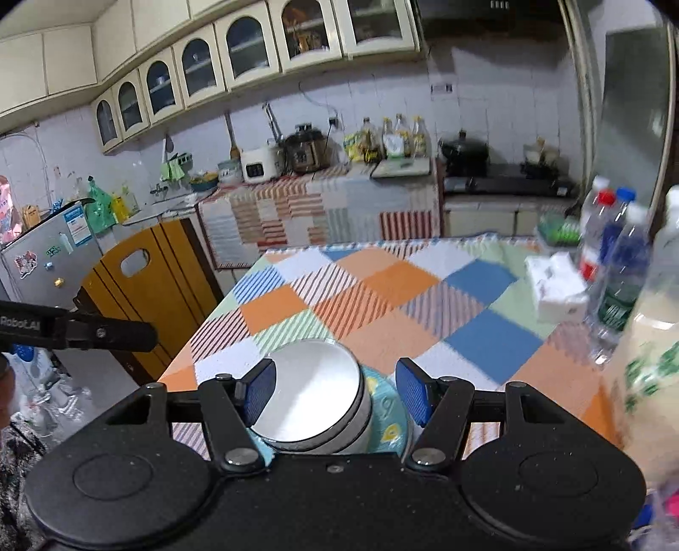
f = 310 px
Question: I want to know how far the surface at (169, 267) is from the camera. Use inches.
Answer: approximately 30.2 inches

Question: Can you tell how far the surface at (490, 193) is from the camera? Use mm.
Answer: approximately 1317 millimetres

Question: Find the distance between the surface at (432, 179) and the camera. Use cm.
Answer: approximately 130.8 centimetres

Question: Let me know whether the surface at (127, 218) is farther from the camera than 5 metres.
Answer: nope

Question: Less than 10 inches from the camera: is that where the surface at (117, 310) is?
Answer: nope

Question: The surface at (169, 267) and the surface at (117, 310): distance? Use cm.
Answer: approximately 19.9 centimetres

